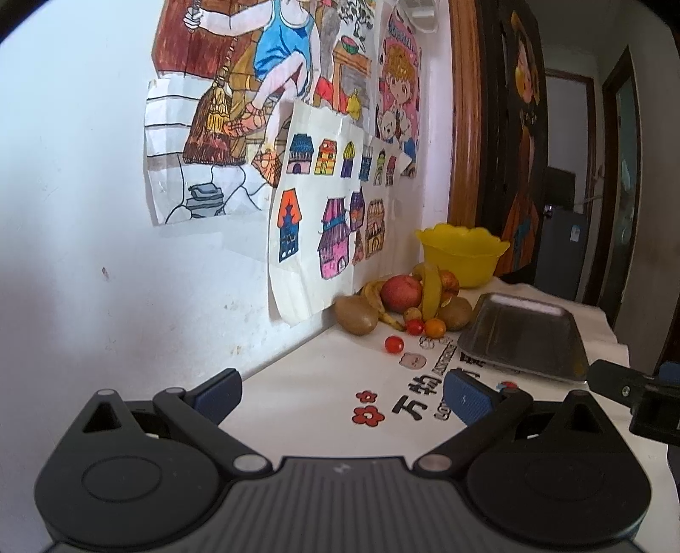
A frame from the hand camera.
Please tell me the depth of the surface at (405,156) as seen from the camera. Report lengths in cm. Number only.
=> 55.8
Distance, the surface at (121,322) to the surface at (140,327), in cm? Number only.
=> 1.9
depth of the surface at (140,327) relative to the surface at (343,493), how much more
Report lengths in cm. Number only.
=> 15.8
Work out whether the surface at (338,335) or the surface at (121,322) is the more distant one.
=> surface at (338,335)
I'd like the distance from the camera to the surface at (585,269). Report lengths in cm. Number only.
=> 200.3
